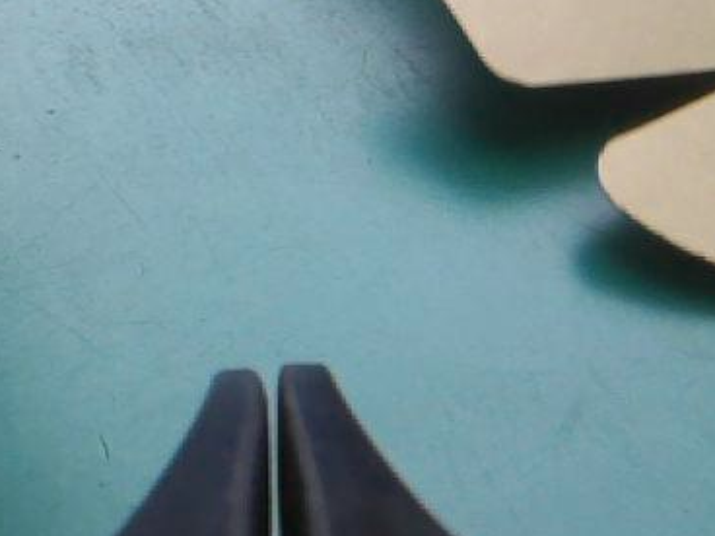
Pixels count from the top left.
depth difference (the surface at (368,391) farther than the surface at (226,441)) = 8.5 inches
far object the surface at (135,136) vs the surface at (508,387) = the surface at (135,136)
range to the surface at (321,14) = 17.4 inches
